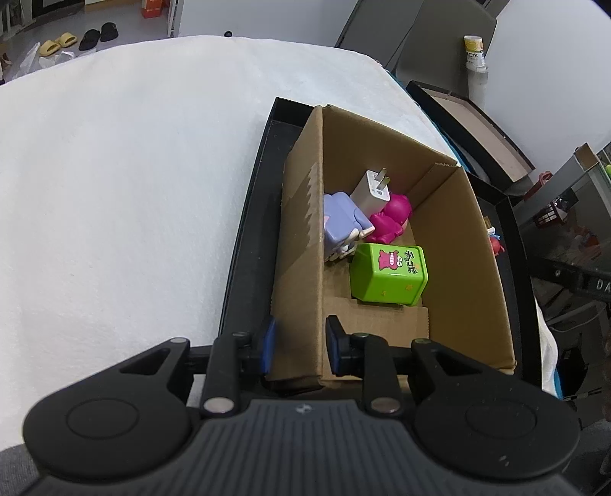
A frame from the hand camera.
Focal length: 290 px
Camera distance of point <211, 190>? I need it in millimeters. 253 millimeters
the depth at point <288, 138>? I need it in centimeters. 32.3 centimeters
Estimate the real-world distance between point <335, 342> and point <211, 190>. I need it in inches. 7.8 inches
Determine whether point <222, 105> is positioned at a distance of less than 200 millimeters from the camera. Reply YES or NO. NO
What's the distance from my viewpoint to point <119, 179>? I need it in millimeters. 226 millimeters
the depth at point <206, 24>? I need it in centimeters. 100.8 centimeters
